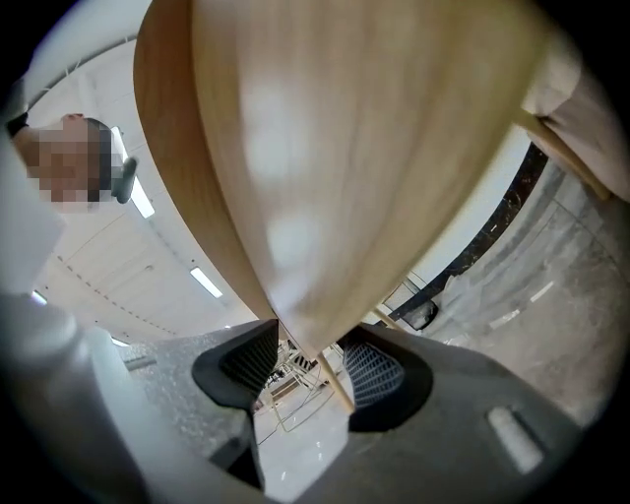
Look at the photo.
**Question:** What's the range from the camera to point (192, 239)? [feet] Answer in JSON.
**Answer:** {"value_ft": 7.4}

**Question:** Determine the distance from point (204, 327) to point (175, 283). [feet] Answer in JSON.
**Answer:** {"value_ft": 7.5}

**Question:** what is distance of point (232, 304) to the camera
[feet] Answer in JSON.
**Answer:** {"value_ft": 13.4}

